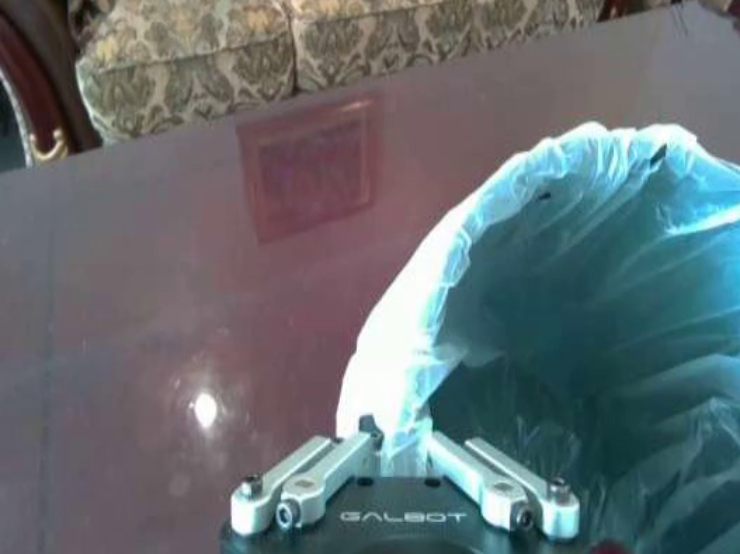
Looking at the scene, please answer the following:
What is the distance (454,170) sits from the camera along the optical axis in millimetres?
772

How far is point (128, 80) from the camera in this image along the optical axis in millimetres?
1079

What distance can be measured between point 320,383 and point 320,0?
93.0 centimetres

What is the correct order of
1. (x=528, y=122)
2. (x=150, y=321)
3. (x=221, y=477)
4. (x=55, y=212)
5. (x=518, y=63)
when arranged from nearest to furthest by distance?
(x=221, y=477), (x=150, y=321), (x=55, y=212), (x=528, y=122), (x=518, y=63)

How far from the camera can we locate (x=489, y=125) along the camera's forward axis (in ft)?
2.785

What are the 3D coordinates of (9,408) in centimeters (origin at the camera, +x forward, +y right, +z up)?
(51.2, -41.0, -11.3)

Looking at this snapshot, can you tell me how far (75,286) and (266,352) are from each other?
284 mm

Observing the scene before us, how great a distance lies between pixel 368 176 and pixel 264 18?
0.613 m

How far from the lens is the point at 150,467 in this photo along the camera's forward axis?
47.5cm

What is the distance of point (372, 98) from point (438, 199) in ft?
0.850

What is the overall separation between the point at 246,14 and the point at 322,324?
32.60 inches

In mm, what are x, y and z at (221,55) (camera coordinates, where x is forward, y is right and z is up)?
(1125, -369, 413)

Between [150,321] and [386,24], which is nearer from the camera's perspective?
[150,321]

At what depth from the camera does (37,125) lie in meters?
1.092

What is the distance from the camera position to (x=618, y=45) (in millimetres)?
1055

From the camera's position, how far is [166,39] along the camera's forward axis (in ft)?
3.573

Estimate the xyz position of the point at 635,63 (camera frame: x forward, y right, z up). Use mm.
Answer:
(1002, 583, 352)

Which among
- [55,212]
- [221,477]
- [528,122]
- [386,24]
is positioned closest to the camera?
[221,477]

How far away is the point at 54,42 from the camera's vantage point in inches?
40.67

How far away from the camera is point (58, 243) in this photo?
0.656 m

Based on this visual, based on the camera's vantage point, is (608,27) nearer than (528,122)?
No

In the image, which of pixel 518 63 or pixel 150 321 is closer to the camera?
pixel 150 321

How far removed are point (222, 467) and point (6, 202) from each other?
52.9cm
